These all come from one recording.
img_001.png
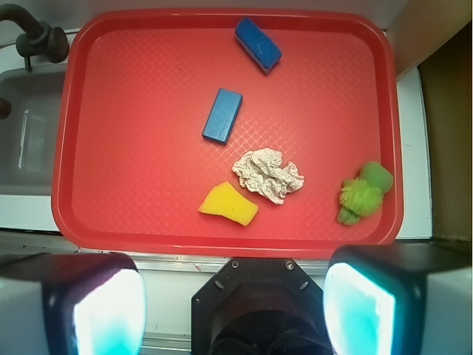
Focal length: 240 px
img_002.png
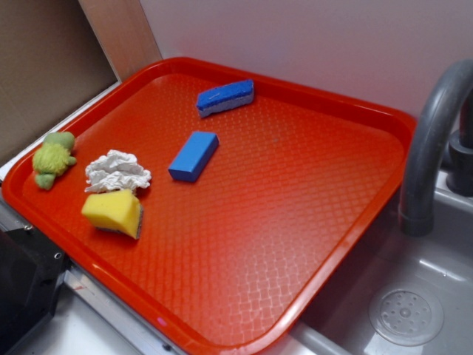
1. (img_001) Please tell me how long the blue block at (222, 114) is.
6.3 centimetres
